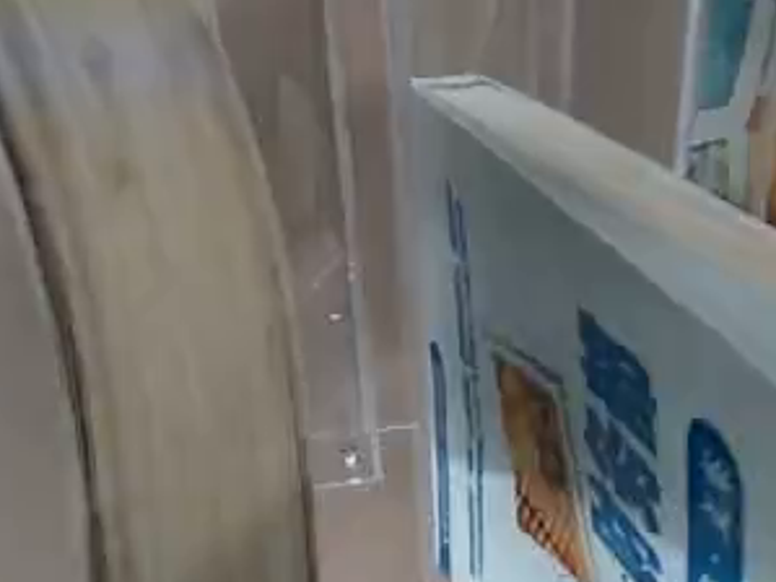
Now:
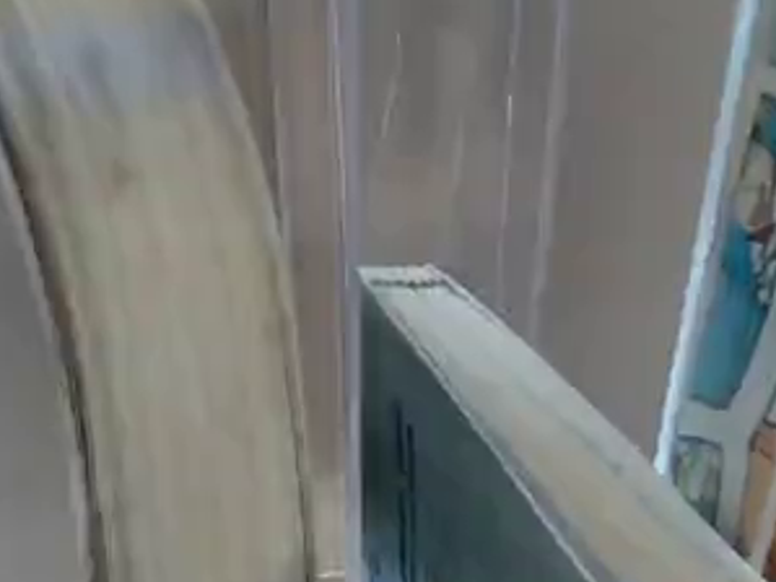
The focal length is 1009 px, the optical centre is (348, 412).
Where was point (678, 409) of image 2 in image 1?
[689, 123]
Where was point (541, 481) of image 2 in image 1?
[574, 181]
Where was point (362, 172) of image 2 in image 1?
[402, 30]
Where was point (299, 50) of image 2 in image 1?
out of view
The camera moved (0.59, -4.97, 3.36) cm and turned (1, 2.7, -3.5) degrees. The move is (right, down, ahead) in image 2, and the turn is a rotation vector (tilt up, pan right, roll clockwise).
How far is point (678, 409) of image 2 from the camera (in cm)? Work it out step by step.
Match in image 1: (689, 123)
Lens distortion: small
Corrected for the turn = (689, 123) rotated by (-1, -2.7, 3.5) degrees = (651, 166)
Parallax in y = 166 − 409 = -243 px
Pixels from centre = 166 − 412 = -246 px
Depth = (focal length × move down − pixels from centre × move ahead) / parallax = (1009 × (-4.97) − (-246) × 3.36) / (-243) = (-5014.73 − (-826.56)) / (-243) = -4188.17 / (-243) = 17.2 cm
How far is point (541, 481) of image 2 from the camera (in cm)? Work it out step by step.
Match in image 1: (574, 181)
Lens distortion: small
Corrected for the turn = (574, 181) rotated by (-1, -2.7, 3.5) degrees = (537, 214)
Parallax in y = 214 − 481 = -267 px
Pixels from centre = 214 − 412 = -198 px
Depth = (focal length × move down − pixels from centre × move ahead) / parallax = (1009 × (-4.97) − (-198) × 3.36) / (-267) = (-5014.73 − (-665.28)) / (-267) = -4349.45 / (-267) = 16.3 cm
